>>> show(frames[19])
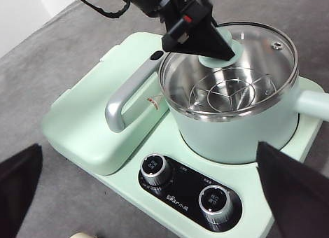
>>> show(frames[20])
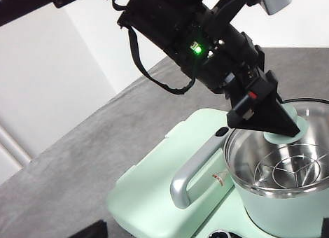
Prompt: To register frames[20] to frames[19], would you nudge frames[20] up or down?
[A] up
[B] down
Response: [A]

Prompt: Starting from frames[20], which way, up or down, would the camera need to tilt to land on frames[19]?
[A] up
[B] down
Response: [B]

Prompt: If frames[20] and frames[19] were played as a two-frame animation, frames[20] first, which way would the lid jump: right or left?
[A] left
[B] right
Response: [A]

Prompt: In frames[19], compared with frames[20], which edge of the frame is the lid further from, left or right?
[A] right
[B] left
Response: [A]

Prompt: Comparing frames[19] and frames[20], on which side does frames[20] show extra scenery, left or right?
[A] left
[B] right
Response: [A]

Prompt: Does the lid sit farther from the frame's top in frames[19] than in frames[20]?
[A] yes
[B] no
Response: [B]

